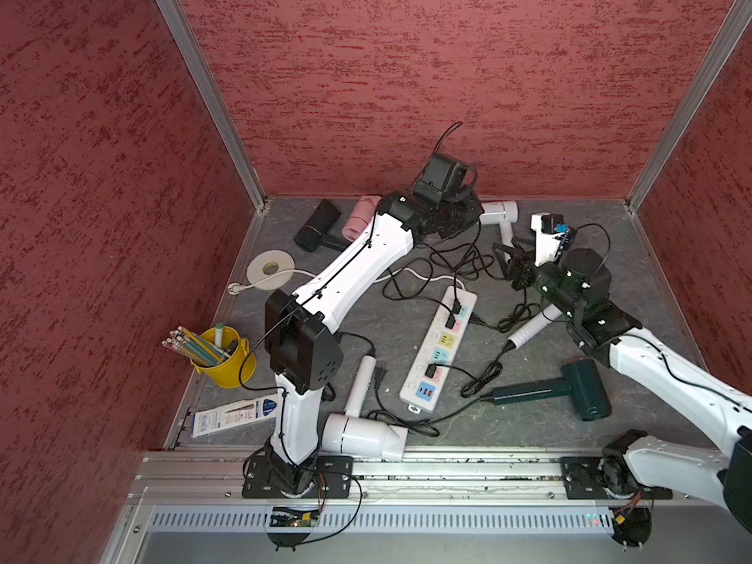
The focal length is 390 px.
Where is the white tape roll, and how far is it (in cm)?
(264, 263), 107.2 cm
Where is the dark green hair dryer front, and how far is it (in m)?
(580, 377), 0.835 m
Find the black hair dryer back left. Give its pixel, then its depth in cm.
(311, 235), 107.4 cm
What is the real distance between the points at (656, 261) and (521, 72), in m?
0.684
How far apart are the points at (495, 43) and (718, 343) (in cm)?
86.6
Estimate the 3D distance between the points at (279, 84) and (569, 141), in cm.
77.9
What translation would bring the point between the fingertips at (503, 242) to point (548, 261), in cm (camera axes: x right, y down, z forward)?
6.3, 3.3, -8.9
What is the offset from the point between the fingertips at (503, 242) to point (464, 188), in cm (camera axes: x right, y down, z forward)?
-8.2, -10.1, -5.4
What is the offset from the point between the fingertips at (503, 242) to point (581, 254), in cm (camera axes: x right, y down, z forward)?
9.2, 1.6, -16.8
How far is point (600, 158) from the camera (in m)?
1.143
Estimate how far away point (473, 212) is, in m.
0.727
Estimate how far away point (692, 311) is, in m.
1.007
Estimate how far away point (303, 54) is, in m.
0.907
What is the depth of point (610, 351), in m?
0.572
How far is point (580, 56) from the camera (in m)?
0.908
